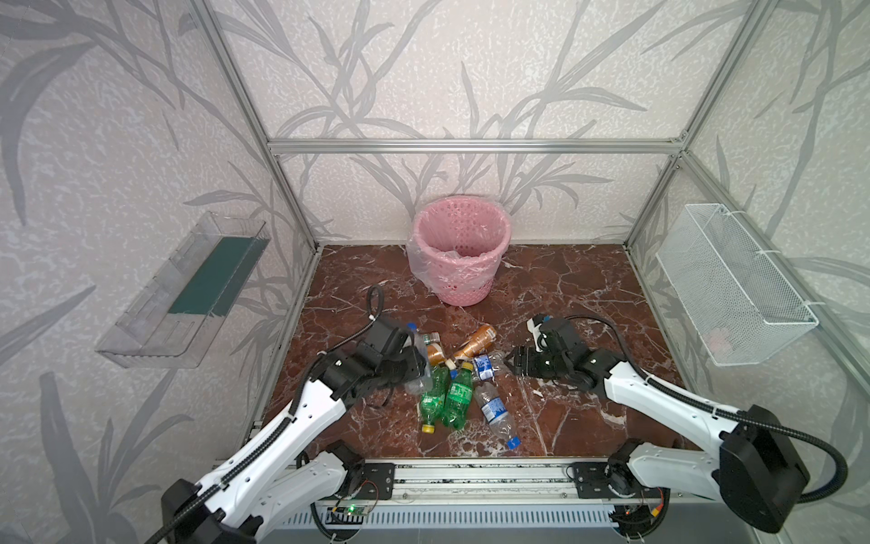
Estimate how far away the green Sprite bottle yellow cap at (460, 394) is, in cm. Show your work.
True span ≈ 16.6 cm
Endpoints: (453, 428), (466, 360)
Span in pixels = √((466 − 453)² + (428 − 360)²) = 69 px
Focal length ≈ 330 px
Depth = focal length × true span ÷ span in pixels = 330 × 16.6 ÷ 69 = 79.4 cm
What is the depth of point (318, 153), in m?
1.010
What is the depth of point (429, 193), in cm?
112.6
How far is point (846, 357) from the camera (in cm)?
56.5
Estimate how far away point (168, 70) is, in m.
0.664
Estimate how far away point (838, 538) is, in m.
0.600
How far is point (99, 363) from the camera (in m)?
0.535
